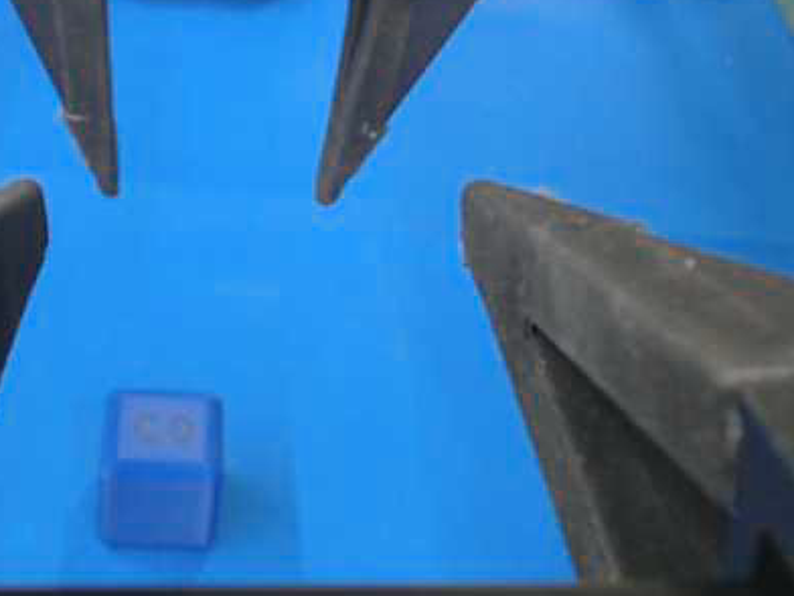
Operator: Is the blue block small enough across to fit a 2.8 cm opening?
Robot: No.
